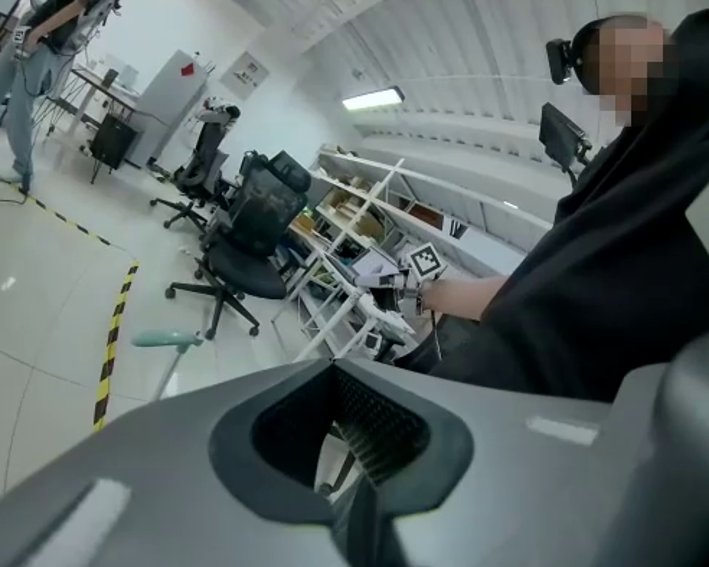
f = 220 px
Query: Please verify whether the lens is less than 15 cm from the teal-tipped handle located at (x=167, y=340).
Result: No.
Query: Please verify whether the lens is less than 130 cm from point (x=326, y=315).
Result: No.
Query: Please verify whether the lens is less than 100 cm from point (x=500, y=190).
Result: No.
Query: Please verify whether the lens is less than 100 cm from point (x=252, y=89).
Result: No.
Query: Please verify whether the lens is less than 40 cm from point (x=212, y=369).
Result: No.
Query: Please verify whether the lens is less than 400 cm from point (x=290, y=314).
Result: Yes.
